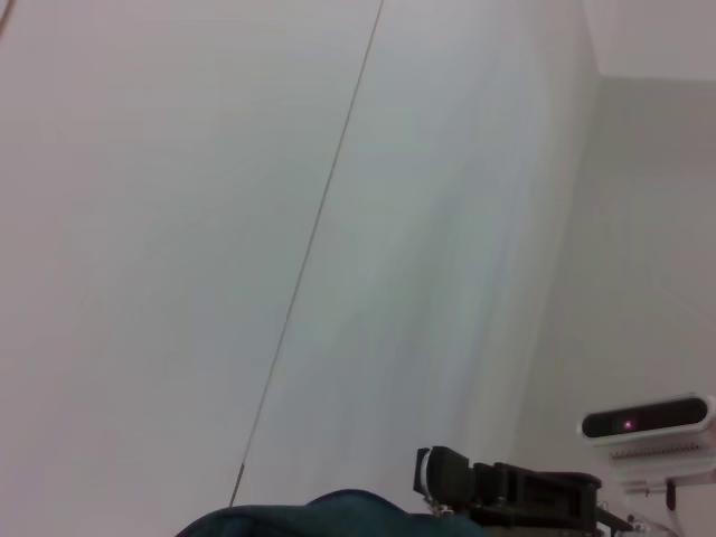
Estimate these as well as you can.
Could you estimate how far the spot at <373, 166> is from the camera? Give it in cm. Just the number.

79.8

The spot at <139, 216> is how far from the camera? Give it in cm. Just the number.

50.6

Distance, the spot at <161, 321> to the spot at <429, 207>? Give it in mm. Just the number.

501

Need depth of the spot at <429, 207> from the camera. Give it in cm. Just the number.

94.9

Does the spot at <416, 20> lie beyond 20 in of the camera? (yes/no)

Yes

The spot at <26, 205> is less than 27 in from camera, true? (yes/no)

Yes

